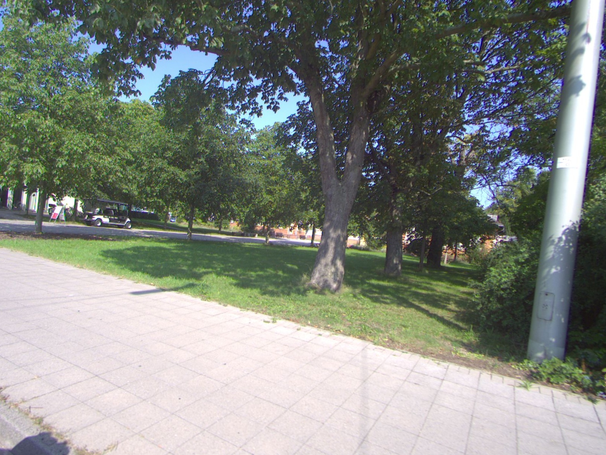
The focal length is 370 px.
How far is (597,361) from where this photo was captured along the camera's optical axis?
13.8 ft

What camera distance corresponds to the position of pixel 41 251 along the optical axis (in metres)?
9.46

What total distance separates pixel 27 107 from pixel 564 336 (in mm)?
16746

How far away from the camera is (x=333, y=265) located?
26.3 feet

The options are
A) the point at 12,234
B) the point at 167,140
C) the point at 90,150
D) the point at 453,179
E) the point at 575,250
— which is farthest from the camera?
the point at 167,140

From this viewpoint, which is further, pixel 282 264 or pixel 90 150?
pixel 90 150

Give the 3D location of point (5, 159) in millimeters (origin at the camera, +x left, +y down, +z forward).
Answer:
(9319, -2035, 11314)

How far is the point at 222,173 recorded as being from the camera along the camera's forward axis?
65.3 feet

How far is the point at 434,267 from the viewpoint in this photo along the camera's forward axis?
22978 millimetres

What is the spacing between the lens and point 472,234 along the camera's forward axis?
21974 mm

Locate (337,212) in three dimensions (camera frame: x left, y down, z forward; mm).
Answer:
(-731, -300, 8059)

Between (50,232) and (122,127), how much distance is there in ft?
19.2

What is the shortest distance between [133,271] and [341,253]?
4593 mm

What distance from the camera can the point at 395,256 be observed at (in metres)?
13.2

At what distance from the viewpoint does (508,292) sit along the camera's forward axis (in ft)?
20.6

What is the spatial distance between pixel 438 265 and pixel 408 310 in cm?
1721

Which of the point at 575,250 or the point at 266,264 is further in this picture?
the point at 266,264

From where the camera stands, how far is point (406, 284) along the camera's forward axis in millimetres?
11683

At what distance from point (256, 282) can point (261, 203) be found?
18.4 meters

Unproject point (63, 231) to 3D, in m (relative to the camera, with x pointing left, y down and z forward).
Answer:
(12.15, 0.20, 18.32)

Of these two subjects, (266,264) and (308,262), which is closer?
(266,264)

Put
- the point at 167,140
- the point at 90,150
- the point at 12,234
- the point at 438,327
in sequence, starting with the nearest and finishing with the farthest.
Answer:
the point at 438,327 < the point at 12,234 < the point at 90,150 < the point at 167,140

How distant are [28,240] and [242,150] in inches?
468
